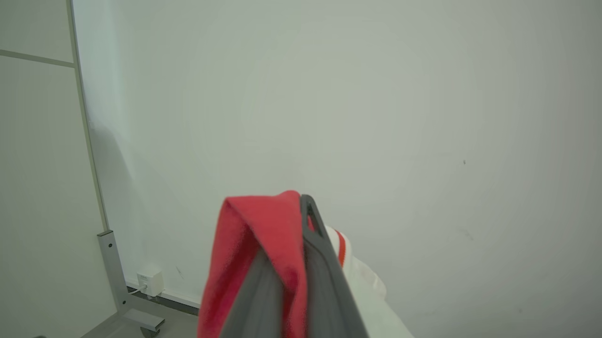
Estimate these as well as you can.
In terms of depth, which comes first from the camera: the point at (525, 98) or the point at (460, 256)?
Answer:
the point at (525, 98)
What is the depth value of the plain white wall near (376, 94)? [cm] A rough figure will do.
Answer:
51 centimeters
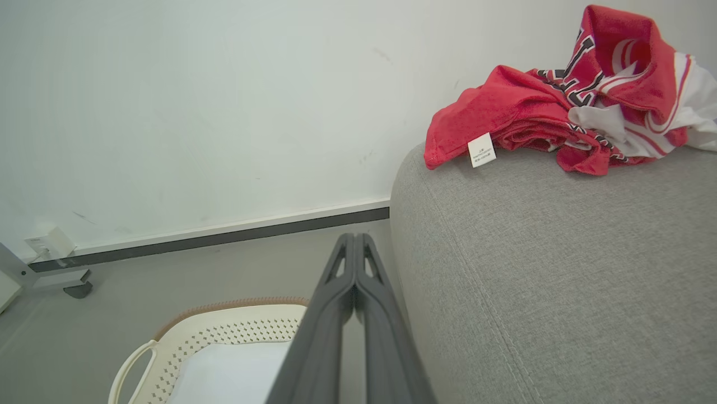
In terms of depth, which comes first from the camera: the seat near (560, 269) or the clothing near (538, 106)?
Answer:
the seat
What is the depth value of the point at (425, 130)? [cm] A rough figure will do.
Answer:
67 centimeters
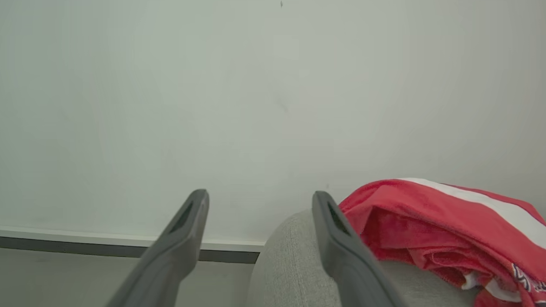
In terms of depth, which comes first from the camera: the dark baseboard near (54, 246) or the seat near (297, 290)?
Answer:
the seat
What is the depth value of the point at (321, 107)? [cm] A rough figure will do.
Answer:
54 centimeters
